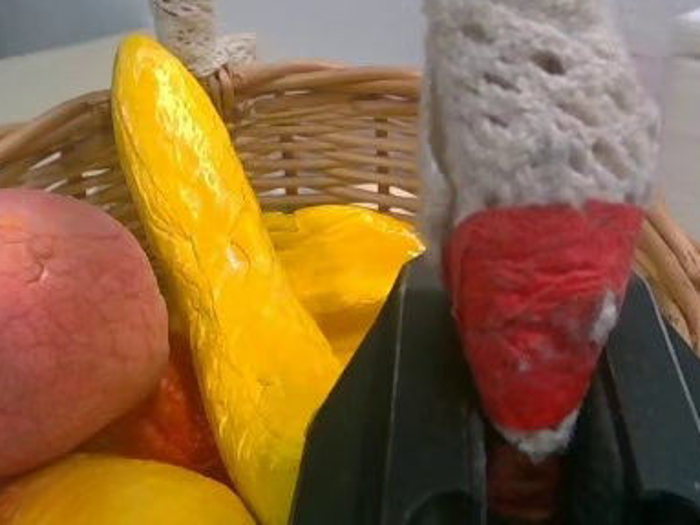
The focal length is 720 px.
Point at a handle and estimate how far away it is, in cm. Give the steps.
Pixel: (532, 315)
Edges: (423, 111), (657, 109)
Apparent size = √((657 − 423)² + (111 − 109)²) = 234 px
Real size ≈ 2.0 cm
Depth = focal length × real size ÷ apparent size = 720 × 2.0 ÷ 234 = 6.2 cm
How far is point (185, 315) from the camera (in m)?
0.183
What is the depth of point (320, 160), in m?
0.266
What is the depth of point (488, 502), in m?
0.067
